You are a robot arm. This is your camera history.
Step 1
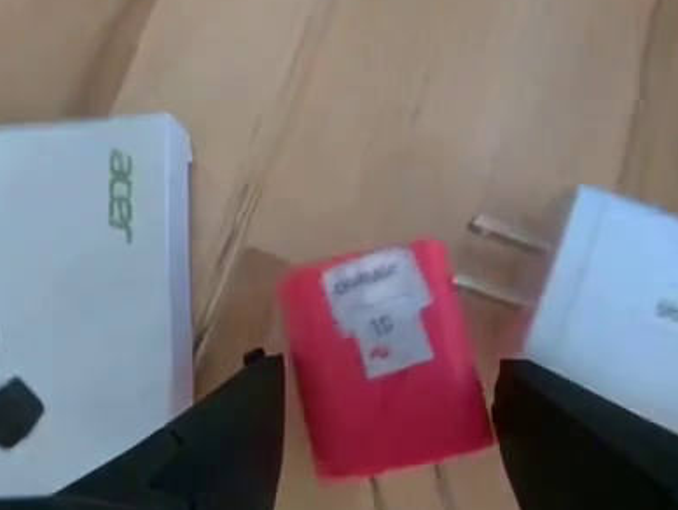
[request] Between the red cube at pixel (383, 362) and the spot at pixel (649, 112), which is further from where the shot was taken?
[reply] Looks like the spot at pixel (649, 112).
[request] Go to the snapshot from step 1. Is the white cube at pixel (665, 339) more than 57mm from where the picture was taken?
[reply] Yep
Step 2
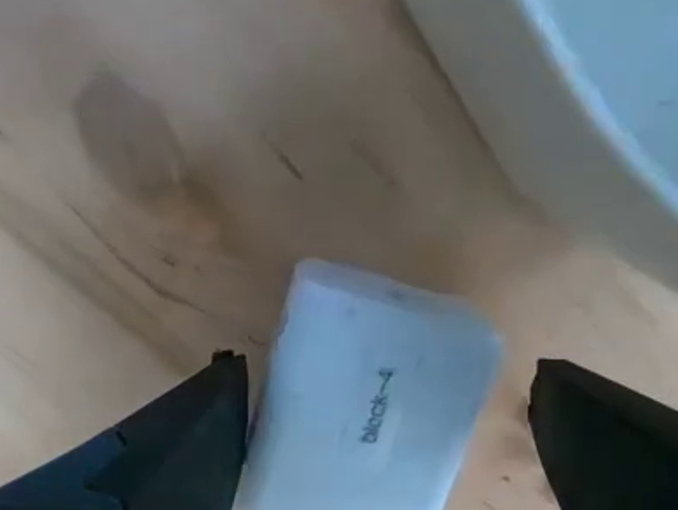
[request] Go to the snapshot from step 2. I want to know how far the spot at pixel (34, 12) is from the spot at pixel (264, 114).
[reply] ~45mm
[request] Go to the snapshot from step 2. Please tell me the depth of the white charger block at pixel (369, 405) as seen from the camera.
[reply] Roughly 98mm from the viewpoint.
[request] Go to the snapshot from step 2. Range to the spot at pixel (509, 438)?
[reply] I'd estimate 126mm.
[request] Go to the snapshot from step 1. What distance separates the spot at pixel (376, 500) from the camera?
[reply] 123mm.
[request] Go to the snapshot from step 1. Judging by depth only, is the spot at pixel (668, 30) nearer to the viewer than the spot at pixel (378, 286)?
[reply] Nope
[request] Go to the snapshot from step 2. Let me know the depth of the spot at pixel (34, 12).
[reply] Roughly 104mm.
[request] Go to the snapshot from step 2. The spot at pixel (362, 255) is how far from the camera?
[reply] I'd estimate 116mm.
